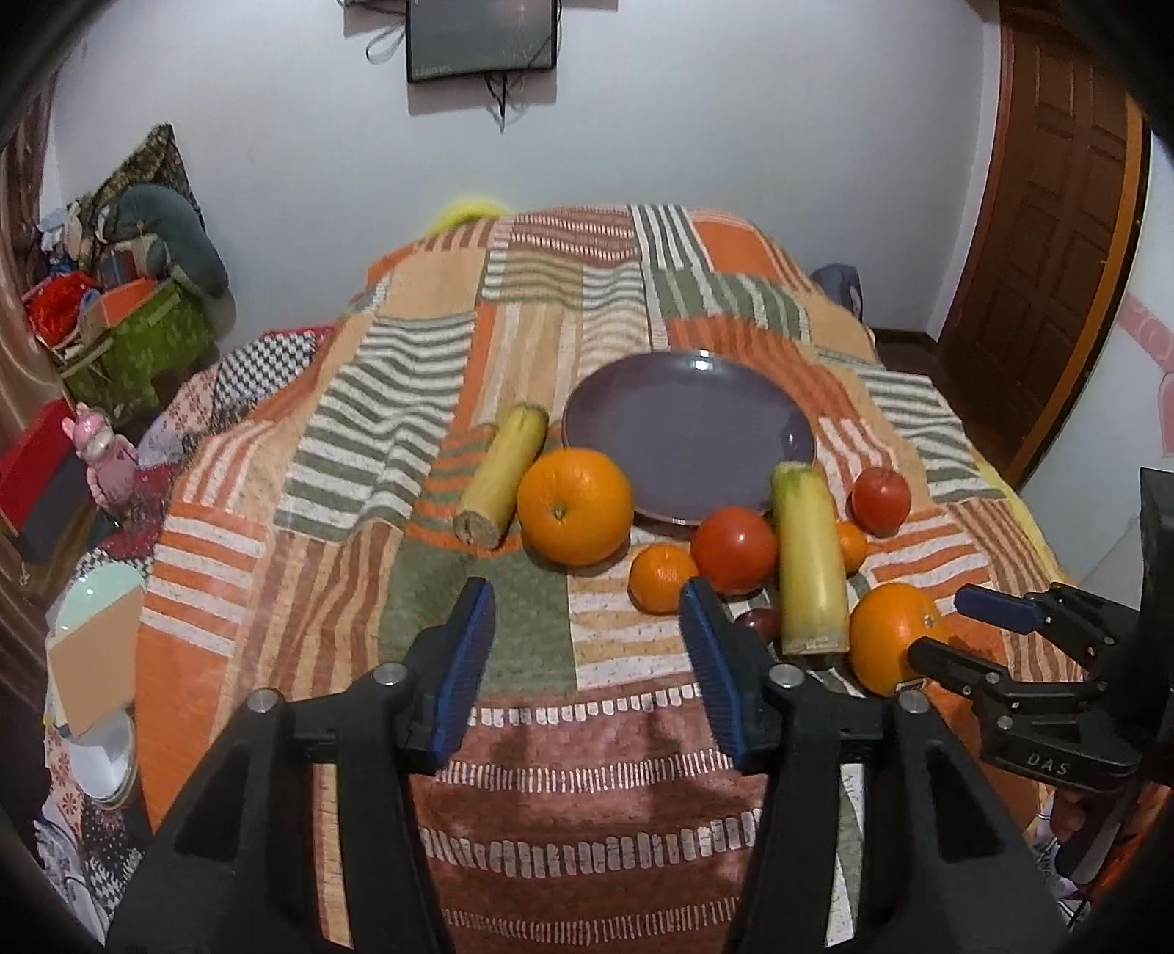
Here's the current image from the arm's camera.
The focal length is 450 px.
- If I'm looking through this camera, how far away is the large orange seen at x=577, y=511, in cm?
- Looks like 23.8 centimetres.
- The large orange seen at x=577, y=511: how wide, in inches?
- 2.5 inches, roughly.
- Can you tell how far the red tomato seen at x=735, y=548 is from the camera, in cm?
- Approximately 22.7 centimetres.
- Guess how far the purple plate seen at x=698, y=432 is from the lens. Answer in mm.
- It's about 342 millimetres away.
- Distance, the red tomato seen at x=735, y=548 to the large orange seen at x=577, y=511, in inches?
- About 3.4 inches, straight-line.
